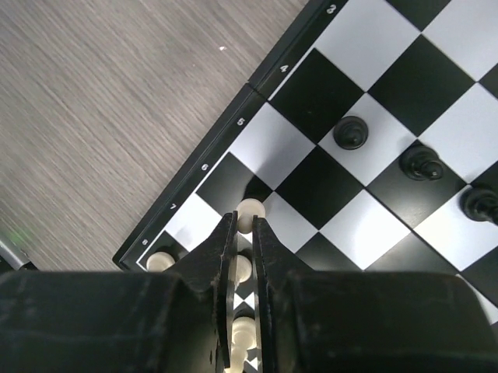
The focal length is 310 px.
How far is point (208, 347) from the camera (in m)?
0.065
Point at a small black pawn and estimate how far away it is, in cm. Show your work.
Location: (352, 128)
Endpoints: (338, 145), (362, 121)
Size in pixels = sqrt((362 - 338)^2 + (145 - 121)^2) = 34 px
True size ≈ 1.5 cm
Depth = focal length * true size / size in pixels = 310 * 1.5 / 34 = 13.7 cm
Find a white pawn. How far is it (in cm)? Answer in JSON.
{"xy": [250, 207], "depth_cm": 15.6}
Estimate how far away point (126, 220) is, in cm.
20.3
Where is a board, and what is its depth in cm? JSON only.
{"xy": [407, 66], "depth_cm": 13.1}
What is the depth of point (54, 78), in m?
0.189
